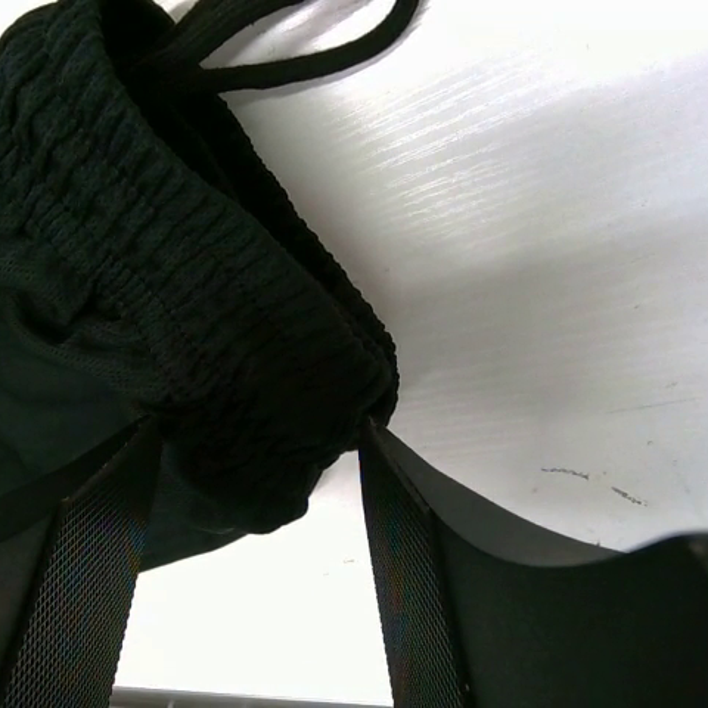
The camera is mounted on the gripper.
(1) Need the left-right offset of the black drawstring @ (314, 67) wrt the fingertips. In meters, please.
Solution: 0.015 m right
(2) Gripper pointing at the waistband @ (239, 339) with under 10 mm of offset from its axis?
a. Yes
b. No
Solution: b
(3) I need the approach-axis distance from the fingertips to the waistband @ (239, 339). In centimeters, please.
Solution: 1.1 cm
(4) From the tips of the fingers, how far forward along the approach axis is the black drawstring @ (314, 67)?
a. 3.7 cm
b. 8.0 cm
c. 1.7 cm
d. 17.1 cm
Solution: b
